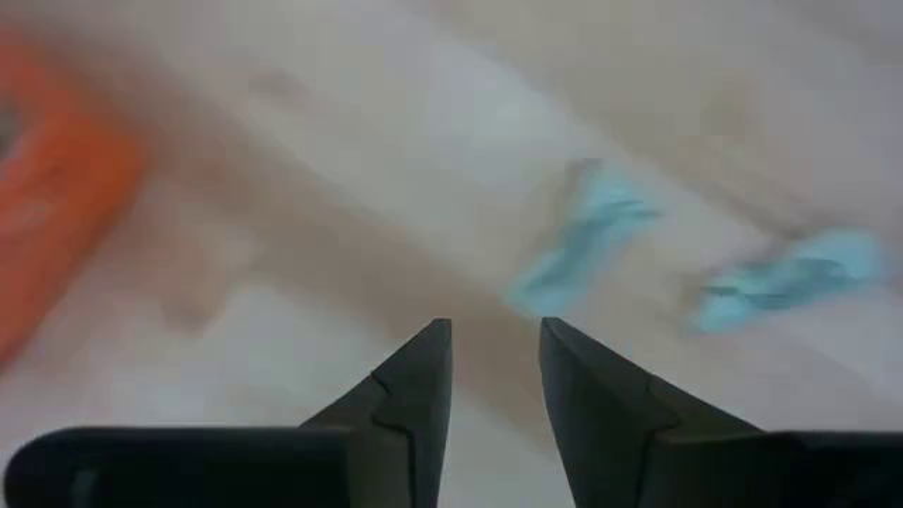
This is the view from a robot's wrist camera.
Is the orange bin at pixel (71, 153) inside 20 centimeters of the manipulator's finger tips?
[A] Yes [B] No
[A] Yes
